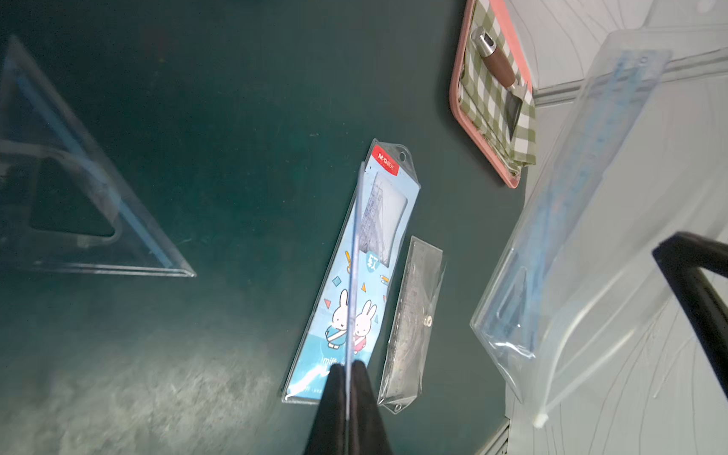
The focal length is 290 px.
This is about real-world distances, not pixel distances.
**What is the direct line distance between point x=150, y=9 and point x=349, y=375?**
Approximately 0.186 m

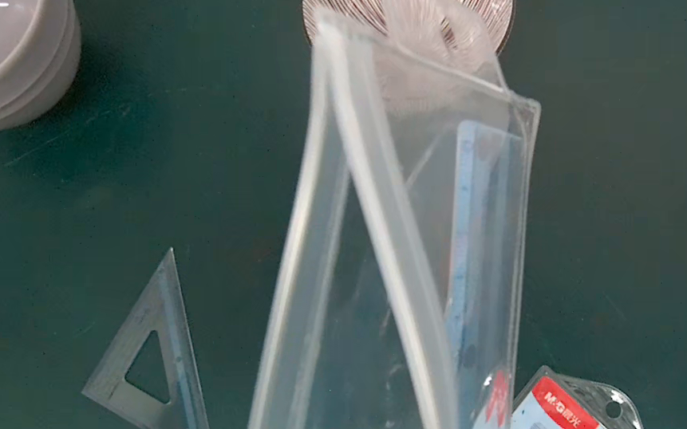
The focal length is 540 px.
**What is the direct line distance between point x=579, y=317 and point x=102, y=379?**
Approximately 0.271 m

